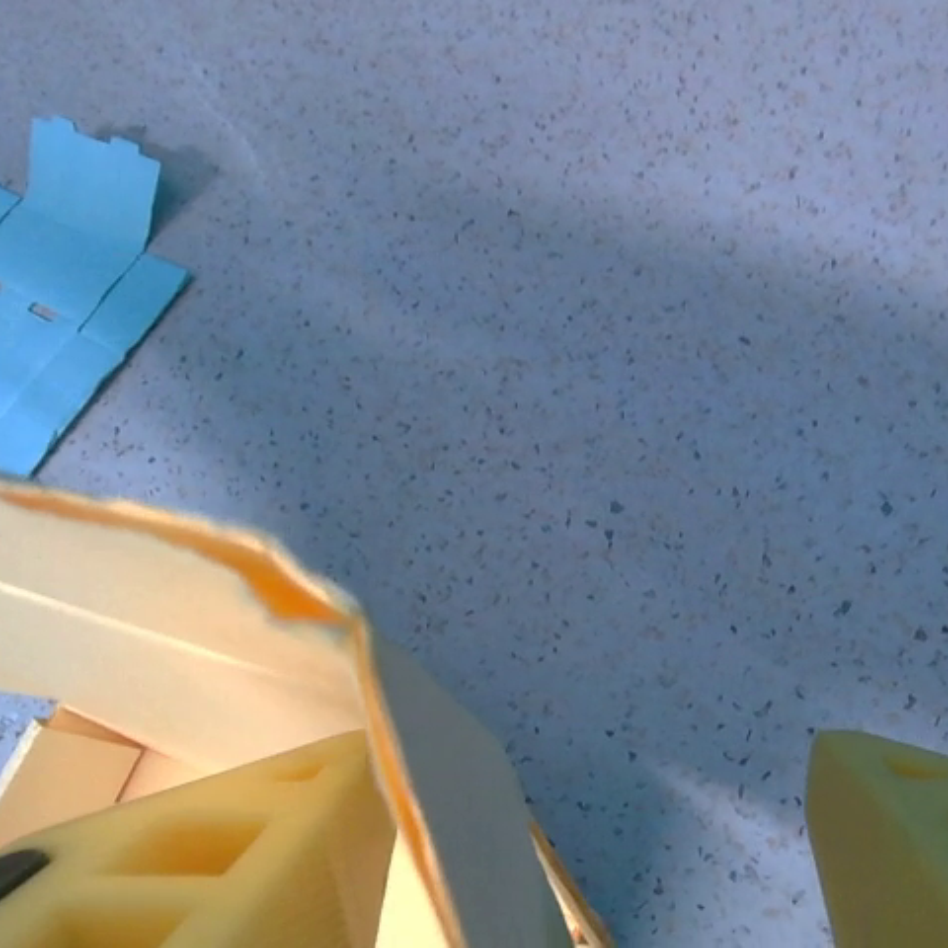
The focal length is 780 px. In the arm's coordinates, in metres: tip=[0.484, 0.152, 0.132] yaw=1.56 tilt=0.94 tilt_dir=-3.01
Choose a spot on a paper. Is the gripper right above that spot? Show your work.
Paper: pixel (62, 291)
Spot straight below the gripper: (695, 823)
Error right in the picture ≈ -0.268 m
Error up in the picture ≈ 0.223 m
Picture right, in the arm's axes = (cos(yaw), sin(yaw)) = (cos(1.56), sin(1.56)) = (0.011, 1.000)
Picture up, in the arm's axes = (-sin(yaw), cos(yaw)) = (-1.000, 0.011)
Move = error right * picture right + error up * picture up = -0.268 * (0.011, 1.000) + 0.223 * (-1.000, 0.011) = (-0.226, -0.266) m
Target = tip + move = (0.484, 0.152) + (-0.226, -0.266) = (0.258, -0.114) m
Distance to move = sqrt((-0.226)^2 + (-0.266)^2) = 0.349 m
Lined up (within 0.02 m)? 0.349 >= 0.02, so no
